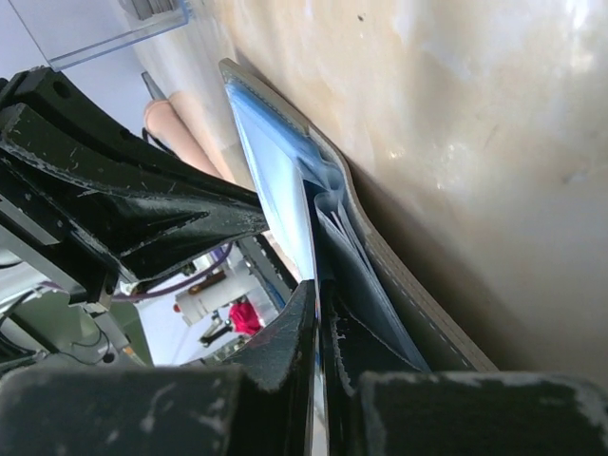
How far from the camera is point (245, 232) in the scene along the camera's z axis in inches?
8.78

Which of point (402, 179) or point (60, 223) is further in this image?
point (60, 223)

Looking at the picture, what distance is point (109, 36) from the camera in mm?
182

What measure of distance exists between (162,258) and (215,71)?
0.10 metres

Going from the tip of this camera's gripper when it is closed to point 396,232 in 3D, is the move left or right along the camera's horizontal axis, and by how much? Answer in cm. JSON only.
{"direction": "right", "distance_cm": 1.7}

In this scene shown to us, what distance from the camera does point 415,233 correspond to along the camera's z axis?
0.09m

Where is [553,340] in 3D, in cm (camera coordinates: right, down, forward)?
(4.2, 1.9, 6.7)

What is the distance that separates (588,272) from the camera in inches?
2.10

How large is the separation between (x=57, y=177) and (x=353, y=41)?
0.14 m

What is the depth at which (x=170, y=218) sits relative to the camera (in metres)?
0.21

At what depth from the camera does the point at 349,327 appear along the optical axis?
3.81 inches

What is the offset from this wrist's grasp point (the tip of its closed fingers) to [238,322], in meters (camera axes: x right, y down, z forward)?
(-0.462, 0.649, 2.800)

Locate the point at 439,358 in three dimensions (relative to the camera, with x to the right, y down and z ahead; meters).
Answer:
(0.030, 0.029, 0.090)

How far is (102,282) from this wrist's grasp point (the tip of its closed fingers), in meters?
0.13

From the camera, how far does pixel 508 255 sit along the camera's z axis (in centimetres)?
6.7

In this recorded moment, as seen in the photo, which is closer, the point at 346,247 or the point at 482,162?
the point at 482,162

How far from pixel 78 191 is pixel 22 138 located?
31mm

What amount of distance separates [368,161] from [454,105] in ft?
0.12

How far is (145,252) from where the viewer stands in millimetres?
221

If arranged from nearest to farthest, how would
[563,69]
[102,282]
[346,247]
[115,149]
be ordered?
[563,69], [346,247], [115,149], [102,282]

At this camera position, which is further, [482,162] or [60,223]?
[60,223]

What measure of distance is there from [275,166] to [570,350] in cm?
11.1

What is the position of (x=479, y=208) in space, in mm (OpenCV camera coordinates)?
(30, -3, 68)

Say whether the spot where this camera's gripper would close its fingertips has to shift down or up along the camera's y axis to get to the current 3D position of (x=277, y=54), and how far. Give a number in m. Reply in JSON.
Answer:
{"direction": "up", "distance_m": 0.071}

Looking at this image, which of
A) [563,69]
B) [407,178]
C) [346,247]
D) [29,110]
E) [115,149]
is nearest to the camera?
[563,69]

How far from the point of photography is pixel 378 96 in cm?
8.1
